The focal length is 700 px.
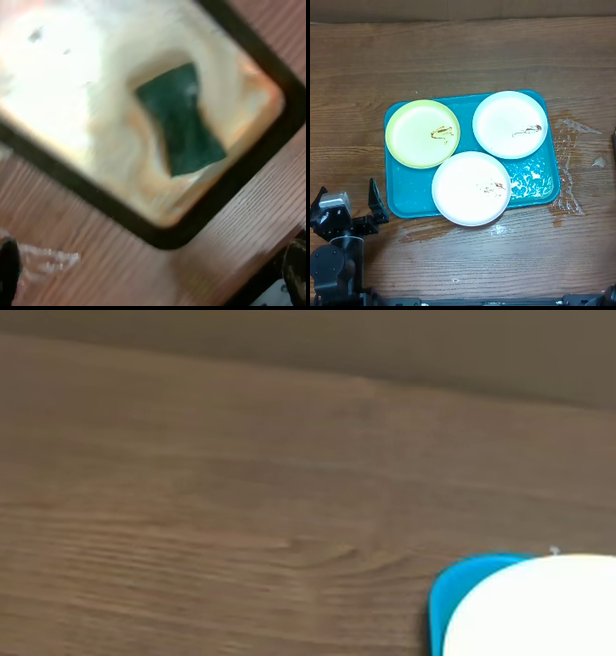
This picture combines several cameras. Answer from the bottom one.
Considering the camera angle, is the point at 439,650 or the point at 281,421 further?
the point at 281,421

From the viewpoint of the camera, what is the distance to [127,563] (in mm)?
383

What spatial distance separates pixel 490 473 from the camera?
0.486m

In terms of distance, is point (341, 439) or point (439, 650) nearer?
point (439, 650)

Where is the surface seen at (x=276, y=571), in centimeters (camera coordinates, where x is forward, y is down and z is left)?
(38.2, 4.9, 1.7)

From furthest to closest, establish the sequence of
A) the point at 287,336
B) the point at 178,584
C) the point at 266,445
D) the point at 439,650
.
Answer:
the point at 287,336
the point at 266,445
the point at 178,584
the point at 439,650

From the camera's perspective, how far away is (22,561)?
1.250ft

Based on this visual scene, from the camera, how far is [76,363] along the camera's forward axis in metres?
0.607

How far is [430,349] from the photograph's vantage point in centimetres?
60.1

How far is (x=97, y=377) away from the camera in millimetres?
588

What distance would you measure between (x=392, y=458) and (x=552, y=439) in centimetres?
13.8

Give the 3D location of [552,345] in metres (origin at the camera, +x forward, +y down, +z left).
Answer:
(0.575, -0.114, -0.204)

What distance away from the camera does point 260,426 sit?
20.80 inches

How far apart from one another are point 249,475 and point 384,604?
5.80 inches

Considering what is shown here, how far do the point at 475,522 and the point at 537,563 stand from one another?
0.082m

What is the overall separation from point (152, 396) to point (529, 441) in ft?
0.975

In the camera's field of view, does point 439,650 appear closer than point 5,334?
Yes

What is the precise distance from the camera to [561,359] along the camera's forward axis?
1.901 feet

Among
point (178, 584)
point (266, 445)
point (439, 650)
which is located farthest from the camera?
point (266, 445)

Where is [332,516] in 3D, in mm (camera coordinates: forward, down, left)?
(431, 21, -16)

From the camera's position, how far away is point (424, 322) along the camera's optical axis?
59.0 cm

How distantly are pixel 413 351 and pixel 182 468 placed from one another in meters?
0.245

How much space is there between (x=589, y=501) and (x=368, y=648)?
21.6cm
